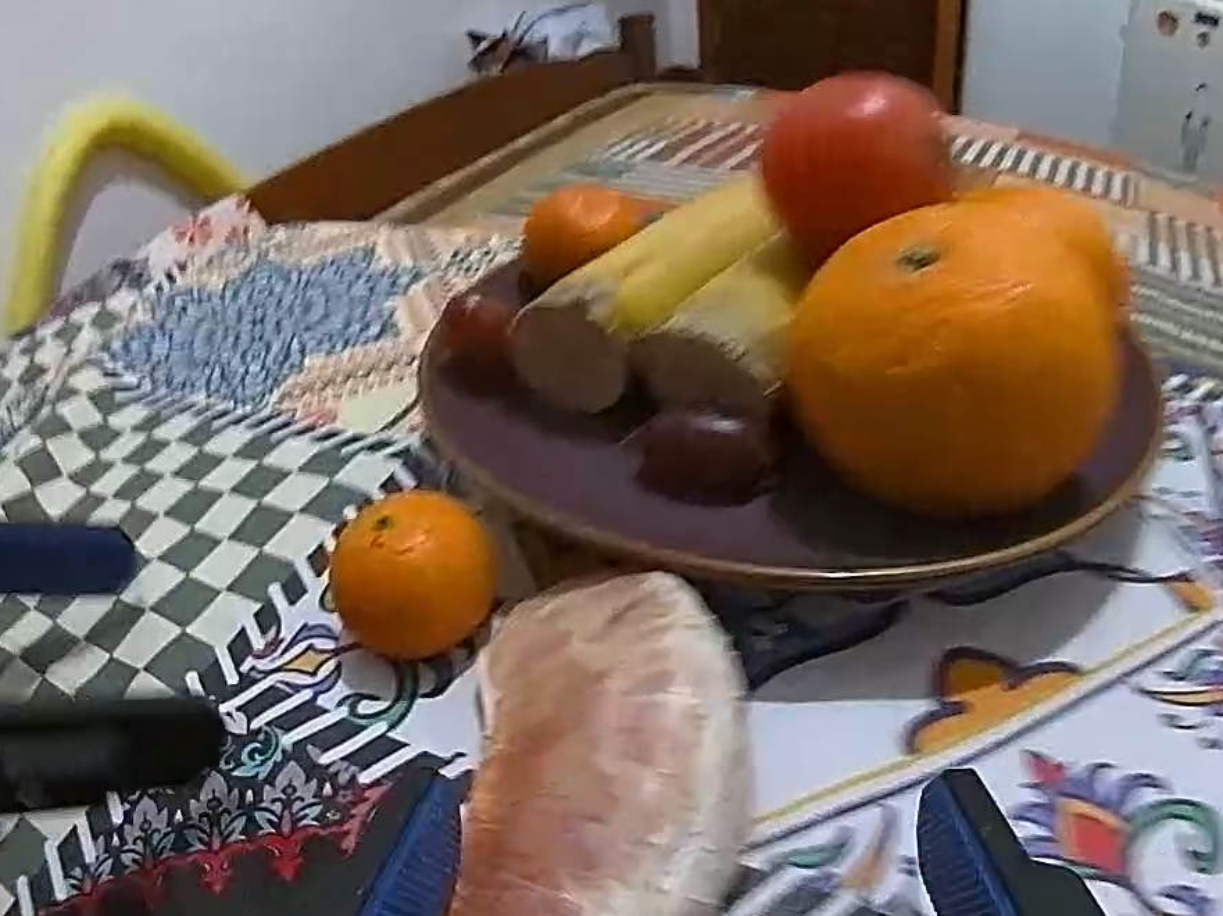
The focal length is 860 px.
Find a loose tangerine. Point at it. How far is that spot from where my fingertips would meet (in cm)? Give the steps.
Where the fingertips would meet: at (690, 815), depth ≈ 12.9 cm
Loose tangerine: at (414, 571), depth ≈ 15.5 cm
Ahead = object depth - fingertip depth = 15.5 - 12.9 = 2.6 cm
Right of the fingertips ≈ -5.1 cm
Down from the fingertips ≈ -3.8 cm
Straight-line distance = √(ahead² + right² + down²) = √(2.6² + (-5.1)² + (-3.8)²) = 6.9 cm
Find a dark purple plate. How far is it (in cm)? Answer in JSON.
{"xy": [568, 476], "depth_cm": 18.8}
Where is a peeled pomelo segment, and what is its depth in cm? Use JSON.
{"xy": [603, 837], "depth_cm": 11.6}
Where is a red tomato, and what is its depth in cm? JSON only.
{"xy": [854, 161], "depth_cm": 17.3}
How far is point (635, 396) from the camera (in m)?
0.21
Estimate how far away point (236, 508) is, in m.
0.21
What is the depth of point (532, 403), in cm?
21.3
